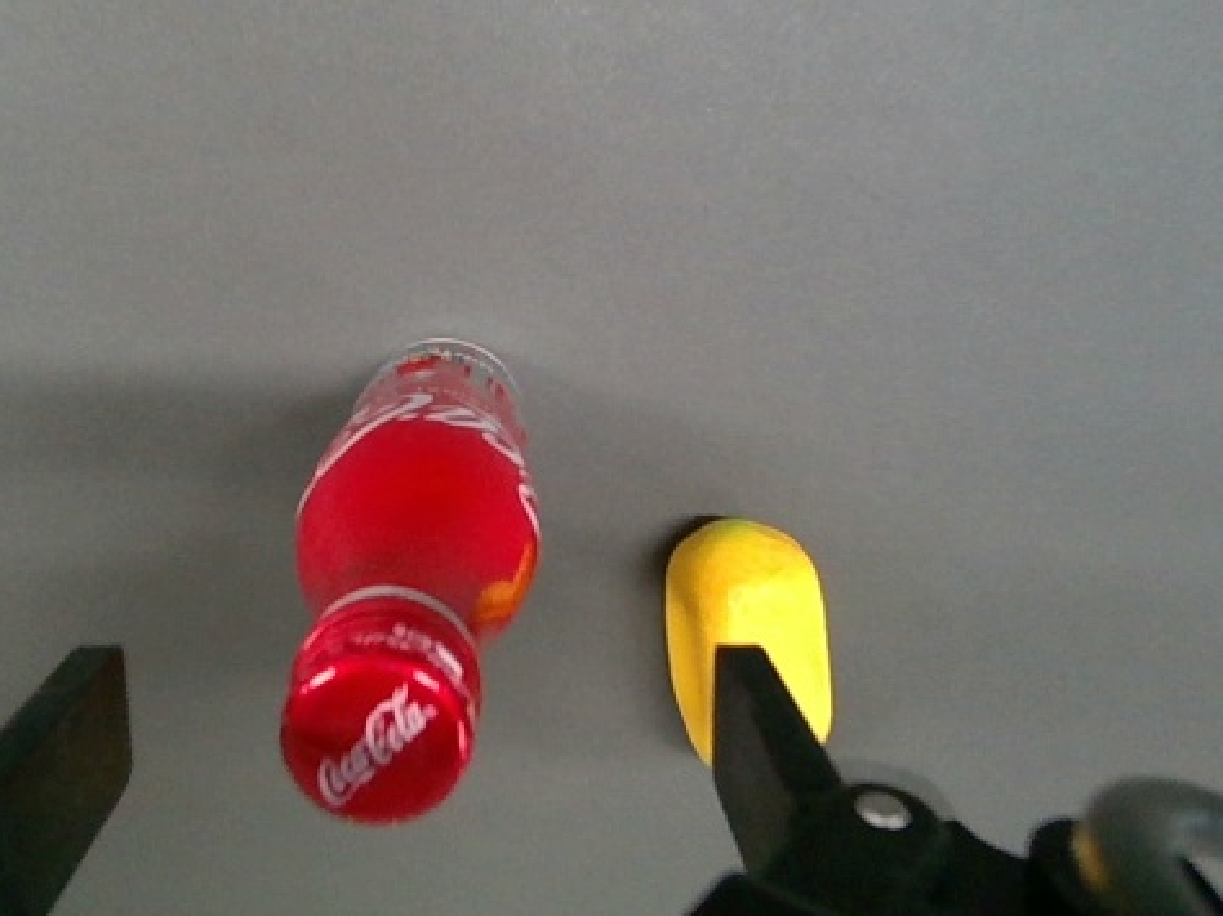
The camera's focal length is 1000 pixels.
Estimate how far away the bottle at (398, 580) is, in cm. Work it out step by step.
Physical size: about 4.0 cm
Opposite edges: (301, 573), (527, 590)
Size in pixels = sqrt((527 - 301)^2 + (590 - 573)^2) = 227 px
Distance from the camera = focal length * physical size / size in pixels = 1000 * 4.0 / 227 = 17.6 cm
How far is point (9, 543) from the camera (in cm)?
32.0
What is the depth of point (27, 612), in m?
0.323
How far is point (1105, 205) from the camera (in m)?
0.306
